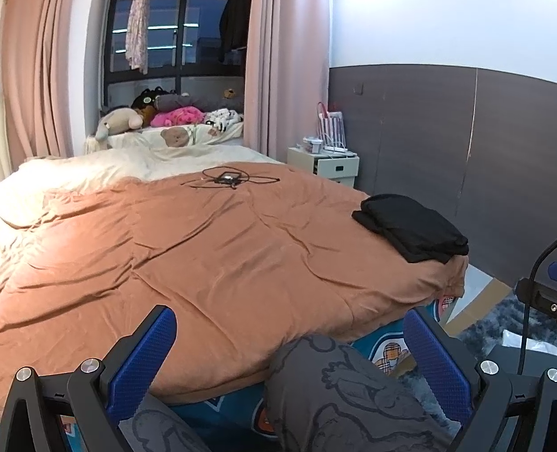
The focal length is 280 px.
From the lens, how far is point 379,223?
71.8 cm

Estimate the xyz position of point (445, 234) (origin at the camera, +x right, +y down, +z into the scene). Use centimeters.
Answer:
(43.7, 2.2, 63.3)

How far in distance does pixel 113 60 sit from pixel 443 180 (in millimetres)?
2683

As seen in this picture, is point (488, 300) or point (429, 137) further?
point (429, 137)

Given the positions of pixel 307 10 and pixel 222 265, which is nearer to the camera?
pixel 222 265

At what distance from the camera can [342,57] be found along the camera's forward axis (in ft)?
6.05

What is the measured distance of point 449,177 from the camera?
1389 millimetres

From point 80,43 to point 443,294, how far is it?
2.15 meters

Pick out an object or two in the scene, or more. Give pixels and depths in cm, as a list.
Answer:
- folded black garment (412, 228): 67.1 cm
- bed (205, 257): 63.2 cm

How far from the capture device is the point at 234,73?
236.1 centimetres

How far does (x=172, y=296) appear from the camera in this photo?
0.50 m

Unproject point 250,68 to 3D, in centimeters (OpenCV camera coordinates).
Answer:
(-19.3, -106.9, 166.2)

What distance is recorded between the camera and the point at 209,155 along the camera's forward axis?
5.065 feet

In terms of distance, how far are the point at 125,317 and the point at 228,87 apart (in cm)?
249.3

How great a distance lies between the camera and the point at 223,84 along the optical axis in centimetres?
237.1

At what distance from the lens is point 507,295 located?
3.328 ft

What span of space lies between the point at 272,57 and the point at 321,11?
2.042 ft

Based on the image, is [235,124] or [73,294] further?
[235,124]
